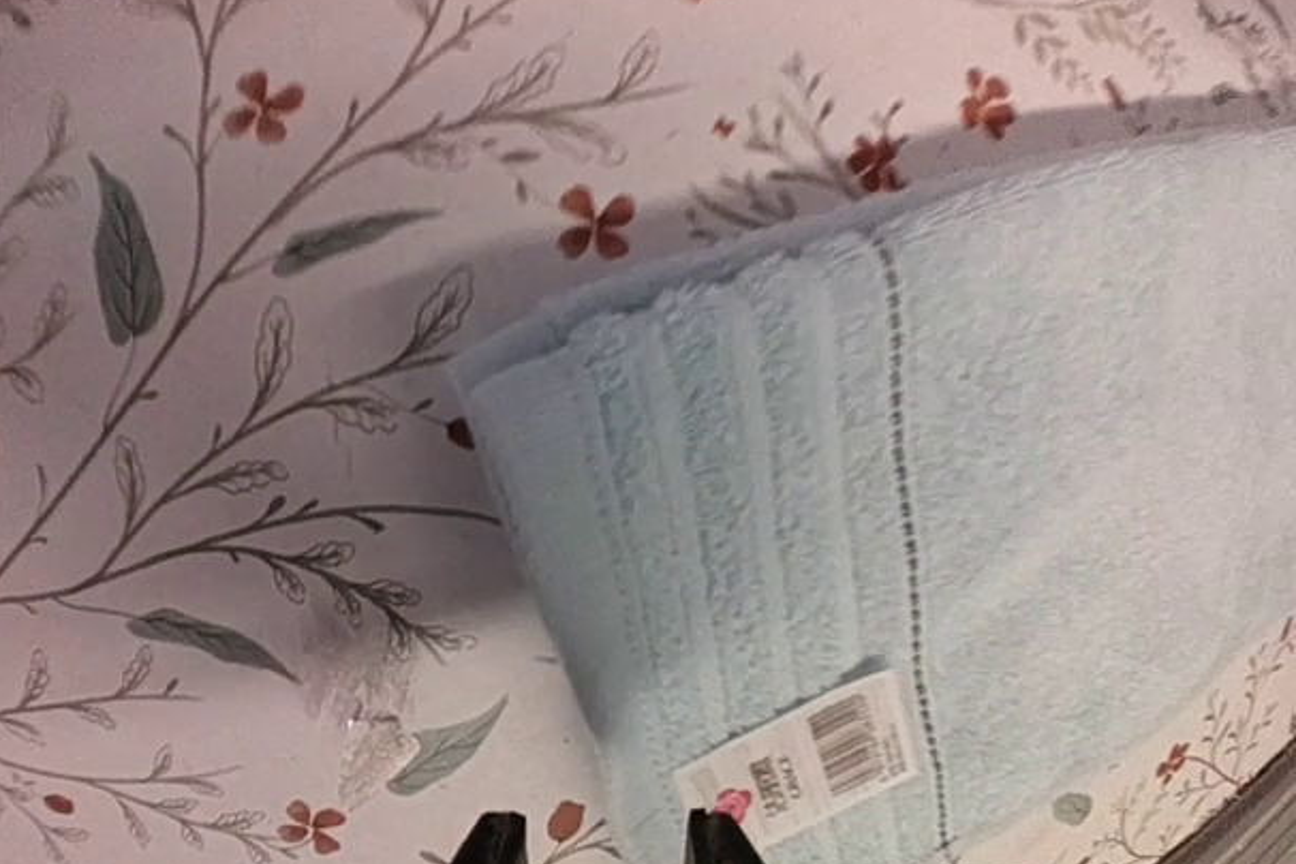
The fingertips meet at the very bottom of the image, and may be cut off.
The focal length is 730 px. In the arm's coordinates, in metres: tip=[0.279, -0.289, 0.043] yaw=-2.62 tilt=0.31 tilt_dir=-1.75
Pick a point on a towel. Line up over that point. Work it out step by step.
Towel: at (957, 435)
Spot straight below the gripper: (560, 694)
Error right in the image ~ 0.075 m
Error up in the image ~ 0.049 m
Image right, in the arm's axes = (cos(yaw), sin(yaw)) = (cos(-2.62), sin(-2.62)) = (-0.867, -0.498)
Image up, in the arm's axes = (-sin(yaw), cos(yaw)) = (0.498, -0.867)
Move = error right * image right + error up * image up = 0.075 * (-0.867, -0.498) + 0.049 * (0.498, -0.867) = (-0.041, -0.080) m
New position = tip + move = (0.279, -0.289) + (-0.041, -0.080) = (0.238, -0.369) m
Length of the move = sqrt((-0.041)**2 + (-0.080)**2) = 0.090 m
Lined up already (within 0.02 m)? 0.090 >= 0.02, so no
